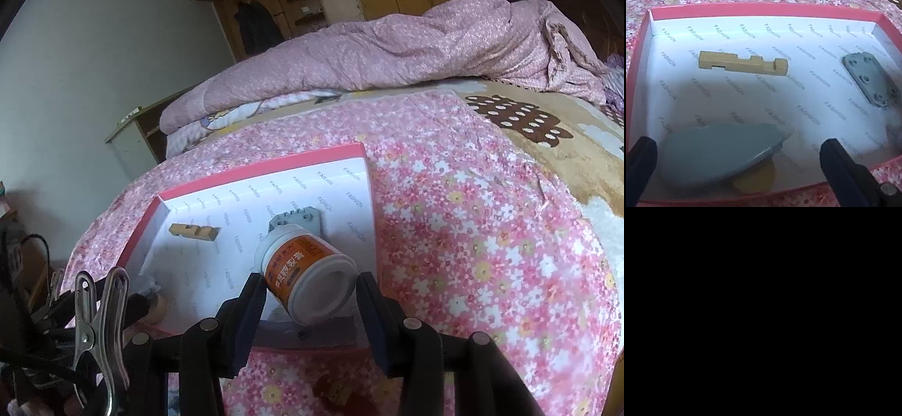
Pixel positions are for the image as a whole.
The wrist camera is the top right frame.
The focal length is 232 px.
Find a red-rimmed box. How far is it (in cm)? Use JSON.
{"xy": [766, 8], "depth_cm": 23.3}
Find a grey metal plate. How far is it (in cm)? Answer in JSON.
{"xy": [871, 80], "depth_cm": 20.4}
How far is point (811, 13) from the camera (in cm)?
24.6
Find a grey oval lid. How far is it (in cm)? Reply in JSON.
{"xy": [720, 153], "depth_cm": 12.2}
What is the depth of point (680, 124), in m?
0.162
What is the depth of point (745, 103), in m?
0.180
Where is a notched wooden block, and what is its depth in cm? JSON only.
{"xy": [743, 63], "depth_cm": 19.5}
